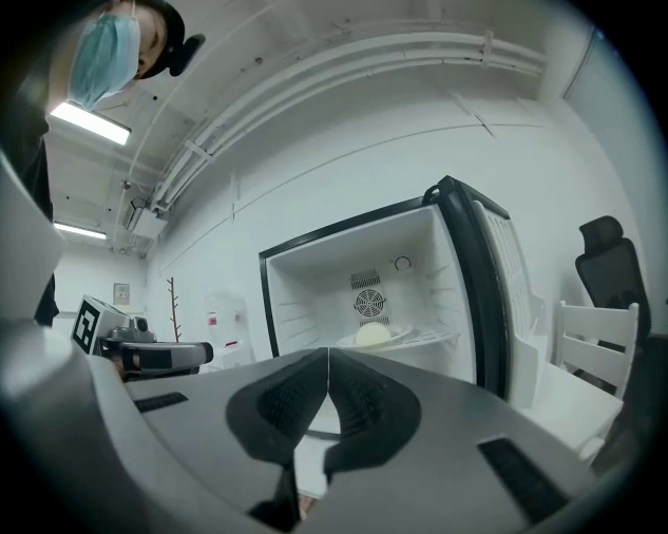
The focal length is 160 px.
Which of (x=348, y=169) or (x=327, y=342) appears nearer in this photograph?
(x=327, y=342)

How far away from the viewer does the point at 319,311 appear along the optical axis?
0.508 m

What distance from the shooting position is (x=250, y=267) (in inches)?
48.85

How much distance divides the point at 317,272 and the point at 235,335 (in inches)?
43.12

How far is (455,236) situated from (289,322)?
38.4 cm

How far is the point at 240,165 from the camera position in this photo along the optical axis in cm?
152.3

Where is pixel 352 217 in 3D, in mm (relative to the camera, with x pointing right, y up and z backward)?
(37, 94, -297)

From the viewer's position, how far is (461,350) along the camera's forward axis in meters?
0.230

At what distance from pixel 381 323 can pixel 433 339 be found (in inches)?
7.83

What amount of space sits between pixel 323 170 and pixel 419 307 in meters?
1.177

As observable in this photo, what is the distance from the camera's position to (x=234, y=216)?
141.3cm

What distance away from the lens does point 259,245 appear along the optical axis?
124.6 cm

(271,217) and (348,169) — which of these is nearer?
(348,169)

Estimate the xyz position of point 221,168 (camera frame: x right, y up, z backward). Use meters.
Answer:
(-1.517, 1.339, -1.671)

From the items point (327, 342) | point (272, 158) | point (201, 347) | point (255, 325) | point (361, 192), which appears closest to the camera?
point (201, 347)

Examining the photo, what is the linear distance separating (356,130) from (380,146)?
29.4 cm

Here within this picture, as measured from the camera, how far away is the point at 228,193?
1513 mm

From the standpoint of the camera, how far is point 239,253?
4.307ft

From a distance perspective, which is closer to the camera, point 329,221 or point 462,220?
point 462,220

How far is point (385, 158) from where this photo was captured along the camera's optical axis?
99.0 centimetres

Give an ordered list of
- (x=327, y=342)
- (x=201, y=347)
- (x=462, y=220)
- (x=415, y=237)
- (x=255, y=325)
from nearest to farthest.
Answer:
1. (x=201, y=347)
2. (x=462, y=220)
3. (x=415, y=237)
4. (x=327, y=342)
5. (x=255, y=325)

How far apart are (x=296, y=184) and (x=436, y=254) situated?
1.237 metres

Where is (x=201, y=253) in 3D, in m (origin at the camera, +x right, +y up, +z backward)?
(-1.584, 0.159, -1.565)
